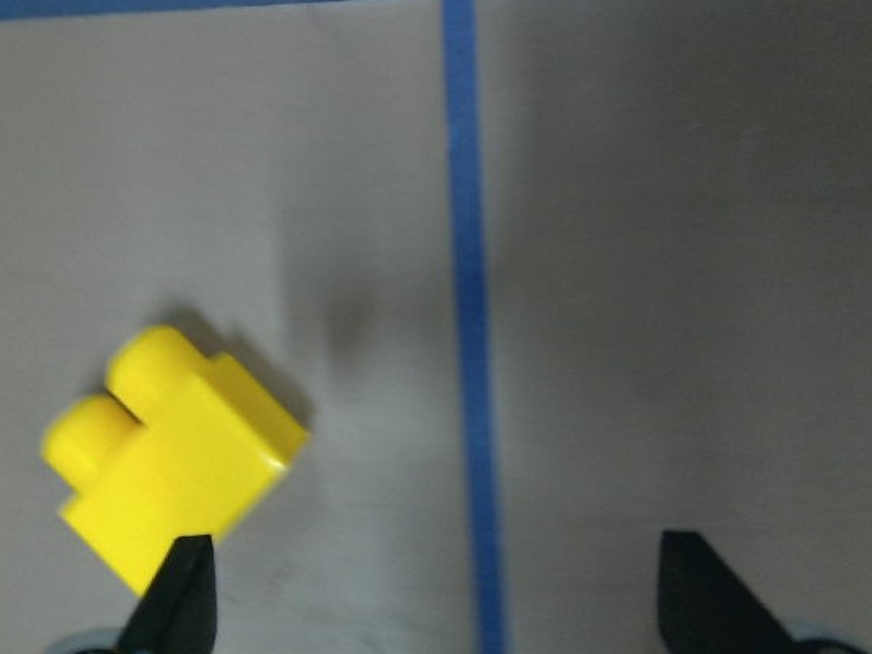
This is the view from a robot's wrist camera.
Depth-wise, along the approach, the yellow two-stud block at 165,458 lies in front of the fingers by 1.9 in.
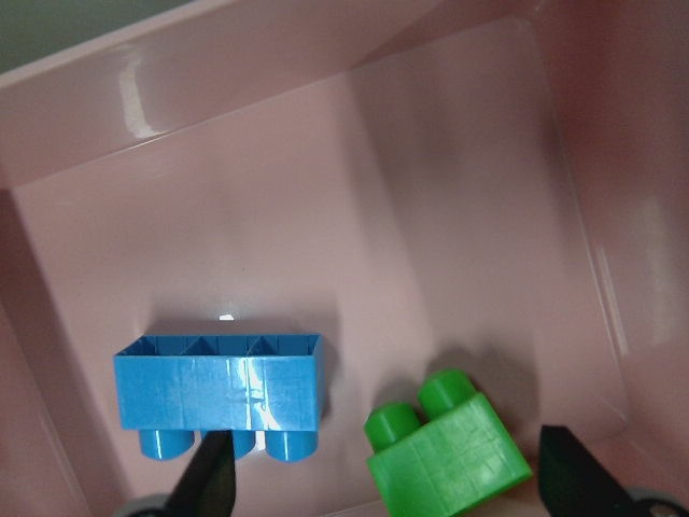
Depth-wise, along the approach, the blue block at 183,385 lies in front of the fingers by 2.8 in.
